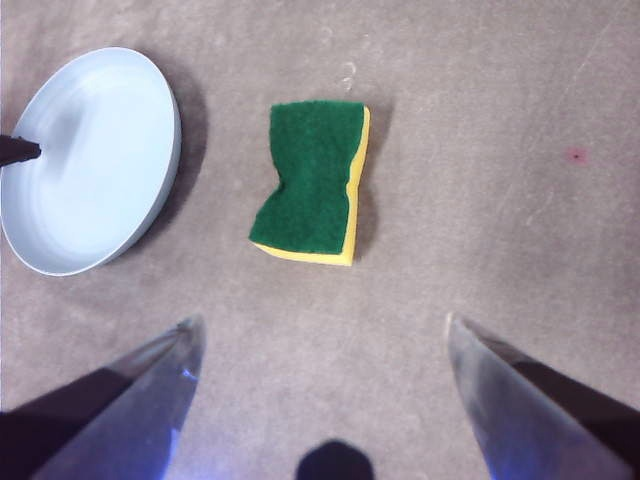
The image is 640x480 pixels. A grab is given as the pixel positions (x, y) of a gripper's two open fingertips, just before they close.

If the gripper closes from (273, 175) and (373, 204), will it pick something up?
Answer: Yes

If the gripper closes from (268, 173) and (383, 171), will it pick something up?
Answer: Yes

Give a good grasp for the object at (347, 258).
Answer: [[270, 186], [376, 190]]

